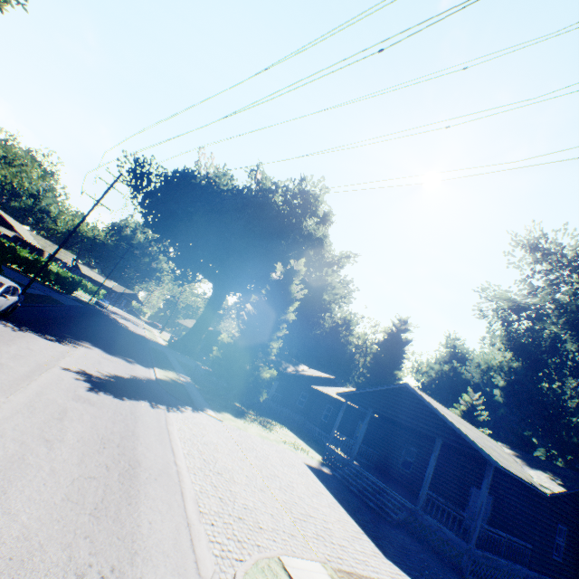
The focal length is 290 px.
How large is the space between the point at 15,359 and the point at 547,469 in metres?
26.5

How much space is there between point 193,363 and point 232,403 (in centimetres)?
1892

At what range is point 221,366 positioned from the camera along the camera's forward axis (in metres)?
23.4

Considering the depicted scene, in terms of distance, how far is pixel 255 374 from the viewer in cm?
2394

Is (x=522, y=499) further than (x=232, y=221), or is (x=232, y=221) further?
(x=232, y=221)

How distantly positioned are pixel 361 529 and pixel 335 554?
365 cm

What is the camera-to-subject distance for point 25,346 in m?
11.2

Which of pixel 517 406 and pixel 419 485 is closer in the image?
pixel 419 485

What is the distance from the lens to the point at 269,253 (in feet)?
141

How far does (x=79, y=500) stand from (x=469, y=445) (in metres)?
15.4

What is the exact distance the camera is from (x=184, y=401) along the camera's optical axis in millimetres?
15414

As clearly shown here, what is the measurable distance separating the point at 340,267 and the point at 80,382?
53.6 m

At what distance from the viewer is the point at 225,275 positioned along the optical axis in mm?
43500

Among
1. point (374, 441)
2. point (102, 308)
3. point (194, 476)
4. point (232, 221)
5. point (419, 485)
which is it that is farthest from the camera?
point (102, 308)

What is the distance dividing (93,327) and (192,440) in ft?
66.5

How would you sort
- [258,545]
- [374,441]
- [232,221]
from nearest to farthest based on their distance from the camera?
1. [258,545]
2. [374,441]
3. [232,221]

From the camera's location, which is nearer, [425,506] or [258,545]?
[258,545]

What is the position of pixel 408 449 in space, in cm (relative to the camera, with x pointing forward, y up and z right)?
(2411, -1330, 991)

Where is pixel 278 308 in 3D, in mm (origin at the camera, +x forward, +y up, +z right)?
(25484, -1712, -995)

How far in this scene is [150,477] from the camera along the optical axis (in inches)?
265

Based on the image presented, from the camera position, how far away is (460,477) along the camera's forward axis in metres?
17.6

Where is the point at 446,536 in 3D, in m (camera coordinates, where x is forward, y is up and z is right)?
(12.59, -10.76, 6.82)

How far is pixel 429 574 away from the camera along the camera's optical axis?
9.85m
